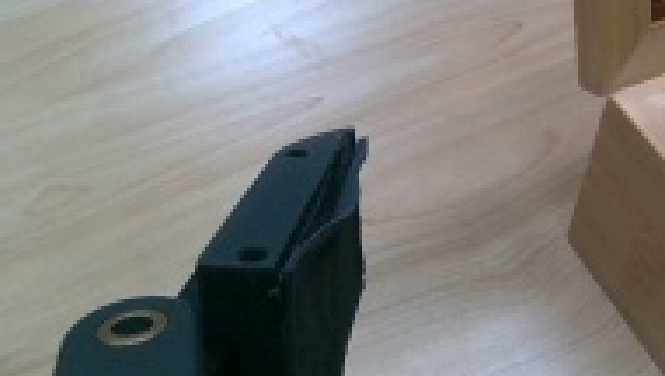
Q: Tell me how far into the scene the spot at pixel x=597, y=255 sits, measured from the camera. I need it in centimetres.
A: Close to 24.3 cm.
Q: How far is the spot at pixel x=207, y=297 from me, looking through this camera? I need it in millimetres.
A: That's 75 mm.
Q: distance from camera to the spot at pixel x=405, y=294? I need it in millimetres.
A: Roughly 254 mm from the viewpoint.
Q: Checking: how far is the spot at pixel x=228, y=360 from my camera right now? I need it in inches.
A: Roughly 3.0 in.
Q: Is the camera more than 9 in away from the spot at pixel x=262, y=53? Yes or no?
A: yes
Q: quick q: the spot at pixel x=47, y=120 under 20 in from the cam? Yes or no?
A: yes
